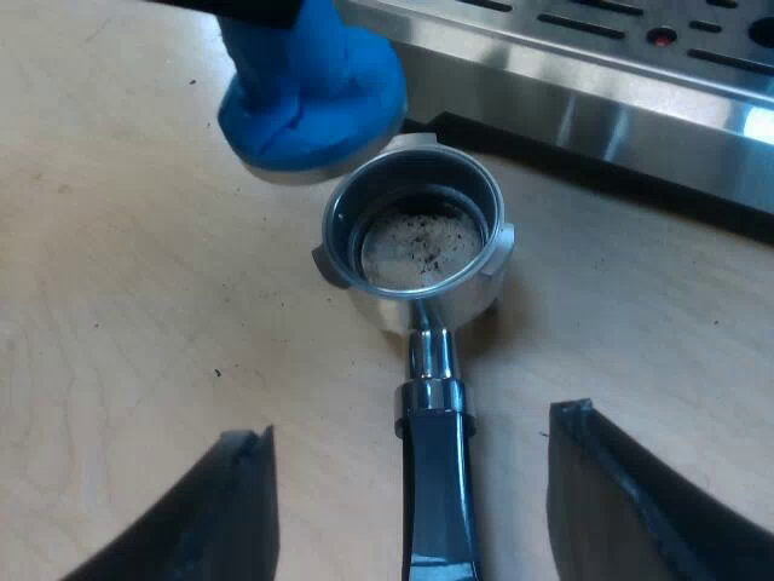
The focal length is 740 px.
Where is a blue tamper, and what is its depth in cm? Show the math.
Position in the image: (315, 103)
Edges: (229, 87), (405, 87)
Size in pixels = 405 − 229 = 176 px
Real size ≈ 4.7 cm
Distance = focal length × real size ÷ size in pixels = 740 × 4.7 ÷ 176 = 19.8 cm
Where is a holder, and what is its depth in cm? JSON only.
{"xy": [417, 248], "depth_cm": 25.5}
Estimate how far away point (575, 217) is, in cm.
30.9
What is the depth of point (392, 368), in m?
0.282
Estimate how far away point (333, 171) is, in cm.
19.3
